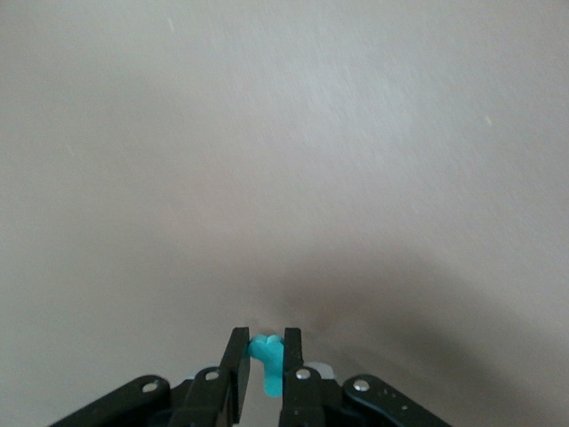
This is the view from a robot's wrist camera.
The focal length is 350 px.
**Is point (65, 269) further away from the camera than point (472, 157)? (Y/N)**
Y

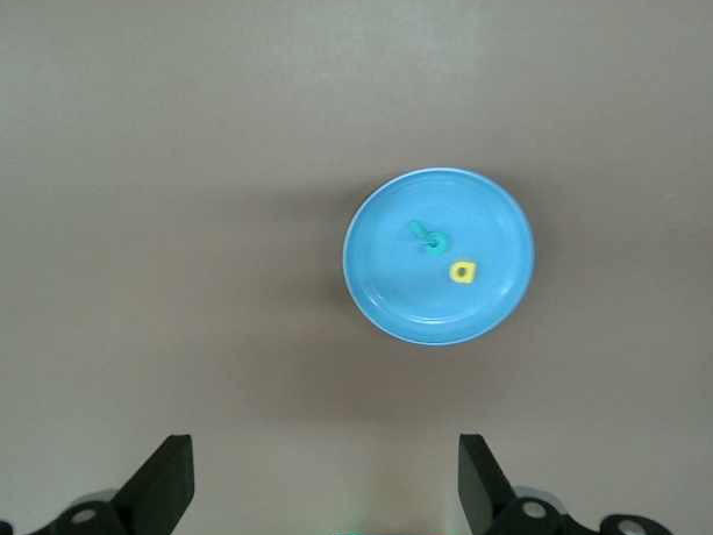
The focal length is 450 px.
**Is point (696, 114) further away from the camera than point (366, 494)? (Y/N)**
N

